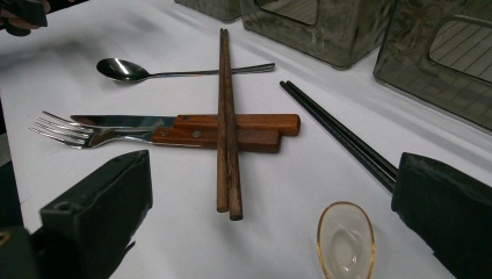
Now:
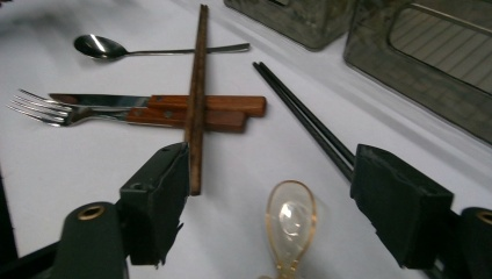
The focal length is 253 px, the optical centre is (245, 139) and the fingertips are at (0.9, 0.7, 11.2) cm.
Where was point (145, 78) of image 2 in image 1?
[170, 99]
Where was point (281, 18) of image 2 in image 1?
[305, 38]
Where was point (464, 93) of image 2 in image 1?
out of view
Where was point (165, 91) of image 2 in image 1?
[191, 111]
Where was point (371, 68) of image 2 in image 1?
[406, 83]
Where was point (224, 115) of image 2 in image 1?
[257, 134]
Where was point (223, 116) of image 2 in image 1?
[256, 135]
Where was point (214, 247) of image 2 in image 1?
out of view
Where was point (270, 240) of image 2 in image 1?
[324, 270]
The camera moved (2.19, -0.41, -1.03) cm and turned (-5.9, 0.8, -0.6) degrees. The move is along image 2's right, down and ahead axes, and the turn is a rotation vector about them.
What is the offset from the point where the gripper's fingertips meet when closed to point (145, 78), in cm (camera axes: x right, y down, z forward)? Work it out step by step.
In image 1: (170, 99)
Lens distortion: small
Without the rotation = (170, 99) rotated by (5.9, -0.8, 0.6) degrees = (165, 71)
Parallax in x = 165 − 145 = 20 px
Pixels from centre = 165 − 245 = -80 px
Depth = (focal length × move right − pixels from centre × move ahead) / parallax = (253 × 2.19 − (-80) × (-1.03)) / 20 = (554.07 − 82.4) / 20 = 471.67 / 20 = 23.6 cm
Right of the camera = (x − centre x) × depth / focal length = (145 − 245) × 23.6 / 253 = -9.3 cm
Down from the camera = (y − centre y) × depth / focal length = (78 − 139) × 23.6 / 253 = -5.7 cm
Offset = (right, down, depth) − fingertips = (-9.3, -5.7, 23.6) − (0.9, 0.7, 11.2) = (-10.2, -6.4, 12.4) cm
Is that point where the fingertips would close? no
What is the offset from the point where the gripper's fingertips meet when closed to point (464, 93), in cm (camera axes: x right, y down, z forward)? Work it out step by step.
In image 1: out of view, so can't triangulate
Estimated depth ≈ 15.3 cm
Right of the camera ≈ 13.4 cm
Down from the camera ≈ -2.8 cm
Offset = (right, down, depth) − fingertips = (13.4, -2.8, 15.3) − (0.9, 0.7, 11.2) = (12.5, -3.5, 4.1) cm
Is that point where the fingertips would close? no
